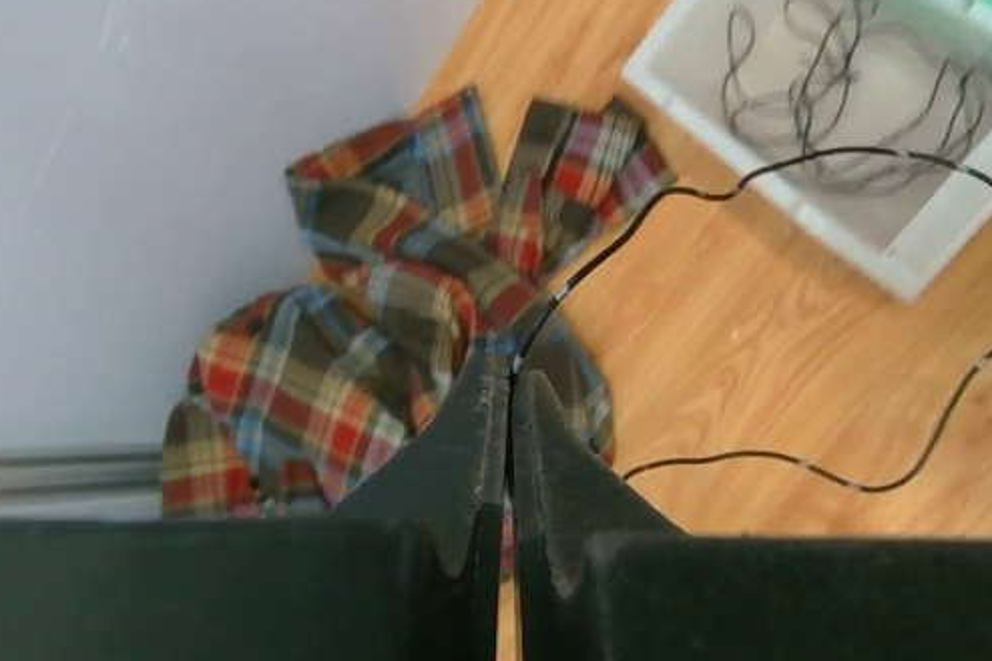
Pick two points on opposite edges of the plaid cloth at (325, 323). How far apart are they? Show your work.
Actual span ≈ 40.1 cm
Endpoints: (163, 464), (575, 109)
Span in the image = √((575 − 163)² + (464 − 109)²) = 544 px
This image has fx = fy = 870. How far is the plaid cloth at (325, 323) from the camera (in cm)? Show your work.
Distance from the camera = focal length × actual span ÷ span in the image = 870 × 40.1 ÷ 544 = 64.1 cm
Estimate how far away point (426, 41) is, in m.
0.629
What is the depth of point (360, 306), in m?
0.614
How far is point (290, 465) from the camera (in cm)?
58.9
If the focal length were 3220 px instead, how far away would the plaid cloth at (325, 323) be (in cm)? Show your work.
Distance from the camera = focal length × actual span ÷ span in the image = 3220 × 40.1 ÷ 544 = 237.4 cm
